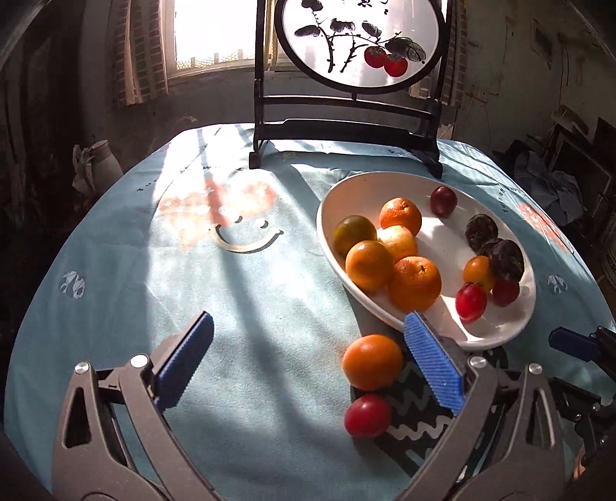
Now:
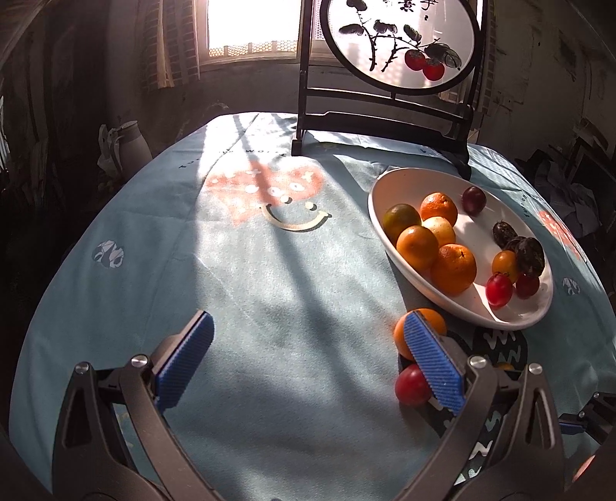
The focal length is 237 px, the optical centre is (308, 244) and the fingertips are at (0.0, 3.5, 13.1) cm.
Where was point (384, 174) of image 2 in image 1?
[340, 182]
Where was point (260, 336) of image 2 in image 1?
[204, 367]
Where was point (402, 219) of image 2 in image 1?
[353, 233]
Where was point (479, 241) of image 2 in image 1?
[450, 245]
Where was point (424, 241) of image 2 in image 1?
[374, 258]
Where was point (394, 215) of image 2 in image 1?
[344, 229]
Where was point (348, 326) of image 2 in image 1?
[293, 355]
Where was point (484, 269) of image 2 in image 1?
[455, 278]
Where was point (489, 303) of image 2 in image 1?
[459, 318]
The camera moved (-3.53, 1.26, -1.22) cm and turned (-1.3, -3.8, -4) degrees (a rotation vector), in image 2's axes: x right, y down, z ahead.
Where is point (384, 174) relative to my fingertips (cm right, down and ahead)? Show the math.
In image 1: (340, 182)
Lens distortion: too large to triangulate
Estimated depth ≈ 27.3 cm
Right of the camera ≈ 9.4 cm
Down from the camera ≈ -8.6 cm
From the fingertips = (right, down, depth) - fingertips = (9.4, -8.6, 27.3) - (0.0, 3.5, 13.1) = (9.4, -12.1, 14.2) cm
Is that point where the fingertips would close? no
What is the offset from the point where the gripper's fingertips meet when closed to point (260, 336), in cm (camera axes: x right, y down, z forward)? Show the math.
In image 1: (204, 367)
Lens distortion: too large to triangulate
Estimated depth ≈ 16.0 cm
Right of the camera ≈ -3.4 cm
Down from the camera ≈ 6.7 cm
From the fingertips = (right, down, depth) - fingertips = (-3.4, 6.7, 16.0) - (0.0, 3.5, 13.1) = (-3.4, 3.2, 2.9) cm
Is that point where the fingertips would close? no
